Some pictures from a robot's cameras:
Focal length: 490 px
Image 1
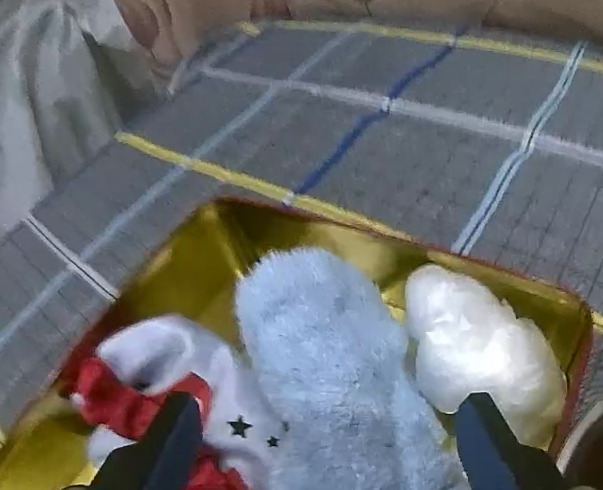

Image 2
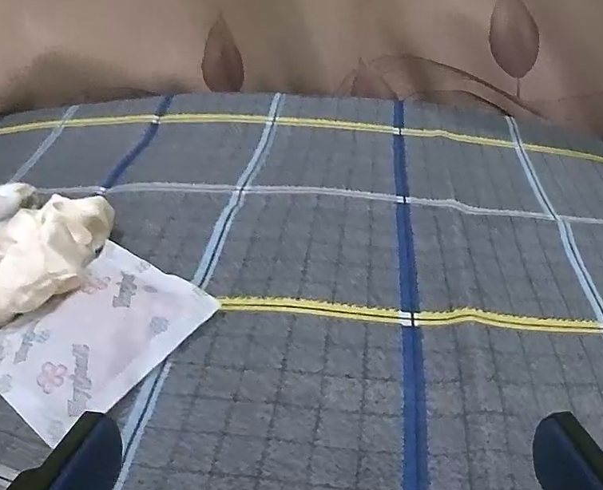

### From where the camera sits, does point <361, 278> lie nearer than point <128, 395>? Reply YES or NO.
NO

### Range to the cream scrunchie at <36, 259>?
20.7 cm

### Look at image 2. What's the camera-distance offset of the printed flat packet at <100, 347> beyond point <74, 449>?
10.5 cm

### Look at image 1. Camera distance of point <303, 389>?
13.7 cm

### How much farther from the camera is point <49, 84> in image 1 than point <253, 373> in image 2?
48.8 cm

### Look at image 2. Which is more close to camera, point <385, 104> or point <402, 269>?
point <402, 269>

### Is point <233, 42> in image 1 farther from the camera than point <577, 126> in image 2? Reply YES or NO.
YES

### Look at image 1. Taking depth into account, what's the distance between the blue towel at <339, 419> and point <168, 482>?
5.8 cm

